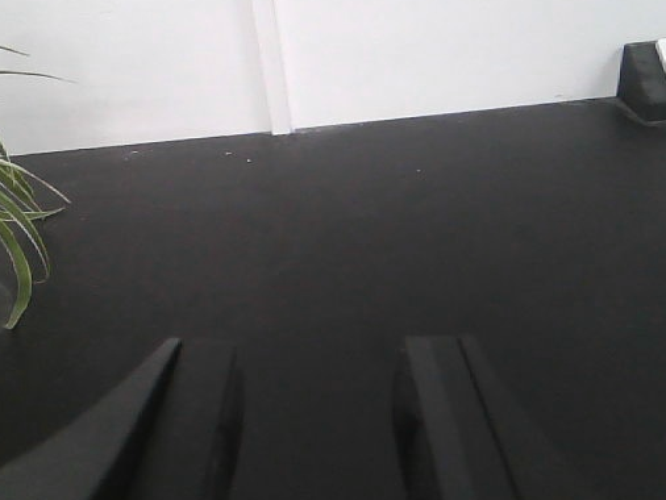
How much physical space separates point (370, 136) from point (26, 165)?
42.1 cm

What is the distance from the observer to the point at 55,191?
726 mm

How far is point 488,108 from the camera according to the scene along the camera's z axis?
0.81 m

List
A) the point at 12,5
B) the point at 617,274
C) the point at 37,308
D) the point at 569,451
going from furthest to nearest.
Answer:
the point at 12,5 → the point at 37,308 → the point at 617,274 → the point at 569,451

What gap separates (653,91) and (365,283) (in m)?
0.45

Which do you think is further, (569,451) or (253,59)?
(253,59)

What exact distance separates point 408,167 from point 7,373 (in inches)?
16.35

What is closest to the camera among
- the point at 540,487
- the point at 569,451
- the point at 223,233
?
the point at 540,487

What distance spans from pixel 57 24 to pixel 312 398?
580 millimetres

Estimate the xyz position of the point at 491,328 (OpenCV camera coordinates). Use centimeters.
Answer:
(11.0, 5.4, 46.1)

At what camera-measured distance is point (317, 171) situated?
0.71 meters

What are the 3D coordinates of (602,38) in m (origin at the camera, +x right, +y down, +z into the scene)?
(0.319, -0.251, 0.777)

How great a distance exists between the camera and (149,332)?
0.49 meters

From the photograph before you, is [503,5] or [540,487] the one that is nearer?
[540,487]

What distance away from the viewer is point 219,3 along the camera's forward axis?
2.462 ft

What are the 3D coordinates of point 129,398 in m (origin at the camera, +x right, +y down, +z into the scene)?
(-0.028, 0.021, 0.094)

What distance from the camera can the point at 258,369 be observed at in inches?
17.59

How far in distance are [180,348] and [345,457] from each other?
28.6 centimetres

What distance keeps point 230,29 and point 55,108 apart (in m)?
0.24

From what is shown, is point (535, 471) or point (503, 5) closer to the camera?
point (535, 471)

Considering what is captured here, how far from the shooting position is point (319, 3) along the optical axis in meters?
0.75

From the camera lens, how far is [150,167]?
76.2cm

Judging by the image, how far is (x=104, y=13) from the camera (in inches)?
29.66
